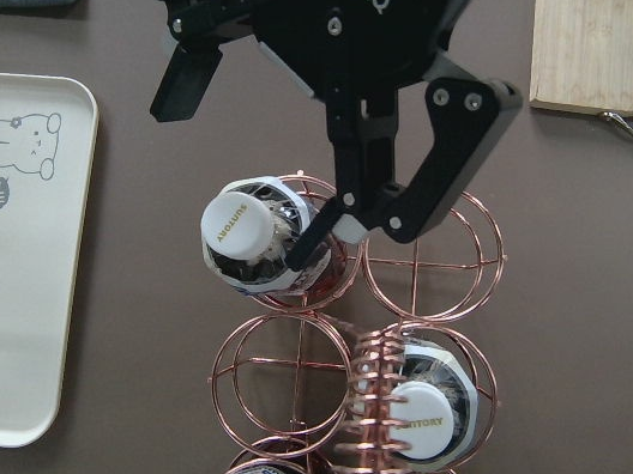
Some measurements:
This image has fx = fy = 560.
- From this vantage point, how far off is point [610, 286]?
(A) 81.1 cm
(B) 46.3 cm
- (B) 46.3 cm
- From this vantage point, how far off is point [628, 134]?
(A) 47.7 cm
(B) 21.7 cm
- (A) 47.7 cm
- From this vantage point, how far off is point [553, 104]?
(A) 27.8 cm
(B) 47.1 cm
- (B) 47.1 cm
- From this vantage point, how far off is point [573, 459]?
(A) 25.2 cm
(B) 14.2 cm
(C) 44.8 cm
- (C) 44.8 cm
